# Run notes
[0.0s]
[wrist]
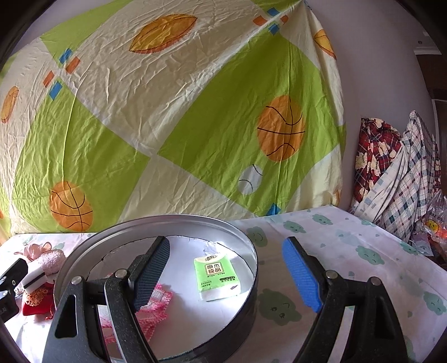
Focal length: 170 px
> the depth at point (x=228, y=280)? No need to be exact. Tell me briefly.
Estimated at 0.19 metres.
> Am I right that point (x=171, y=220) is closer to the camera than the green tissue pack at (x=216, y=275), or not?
Nope.
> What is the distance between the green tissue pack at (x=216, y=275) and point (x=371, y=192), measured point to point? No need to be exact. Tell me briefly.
Straight line: 0.57 metres.
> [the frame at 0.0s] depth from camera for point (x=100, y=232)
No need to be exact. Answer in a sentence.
The camera is 0.23 metres from point (x=100, y=232).
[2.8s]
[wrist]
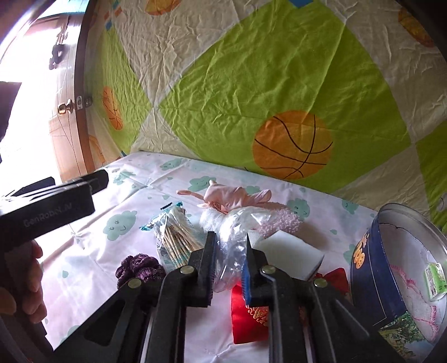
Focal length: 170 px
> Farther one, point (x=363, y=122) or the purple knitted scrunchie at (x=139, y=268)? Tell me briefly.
Looks like point (x=363, y=122).
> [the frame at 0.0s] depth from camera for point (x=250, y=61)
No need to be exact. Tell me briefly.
Somewhere near 0.31 metres.
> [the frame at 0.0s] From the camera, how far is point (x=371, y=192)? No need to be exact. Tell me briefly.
Maybe 0.43 metres.
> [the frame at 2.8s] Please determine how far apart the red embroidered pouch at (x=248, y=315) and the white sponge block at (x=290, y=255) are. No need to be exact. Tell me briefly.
Somewhere around 0.06 metres.
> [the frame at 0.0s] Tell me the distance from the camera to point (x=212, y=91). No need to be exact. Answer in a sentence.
The depth is 0.31 metres.
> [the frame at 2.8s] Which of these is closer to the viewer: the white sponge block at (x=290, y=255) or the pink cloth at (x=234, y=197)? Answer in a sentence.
The white sponge block is closer to the camera.
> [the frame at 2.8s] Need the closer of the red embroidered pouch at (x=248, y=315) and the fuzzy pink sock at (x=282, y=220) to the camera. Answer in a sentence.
The red embroidered pouch is closer.
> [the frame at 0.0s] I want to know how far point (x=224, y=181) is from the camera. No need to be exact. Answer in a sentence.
It's about 0.39 metres away.
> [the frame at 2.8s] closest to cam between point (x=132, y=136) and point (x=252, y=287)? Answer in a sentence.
It looks like point (x=252, y=287) is nearer.
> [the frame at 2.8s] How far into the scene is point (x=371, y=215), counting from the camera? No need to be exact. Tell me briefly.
About 0.26 metres from the camera.
